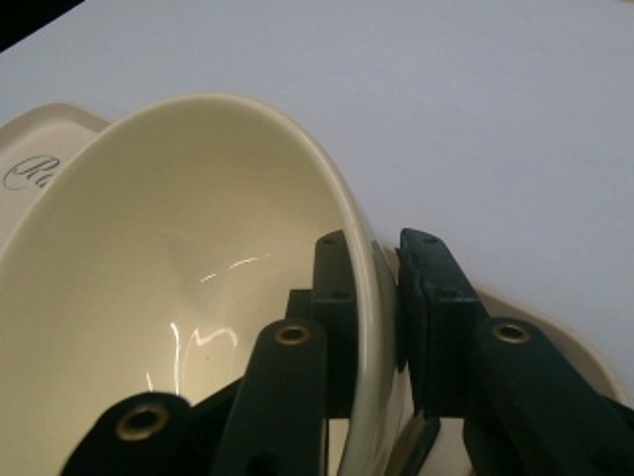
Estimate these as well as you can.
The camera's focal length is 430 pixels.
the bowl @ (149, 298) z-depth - 18.2 centimeters
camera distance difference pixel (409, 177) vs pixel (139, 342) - 2.9 centimeters
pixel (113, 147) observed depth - 16.0 centimeters
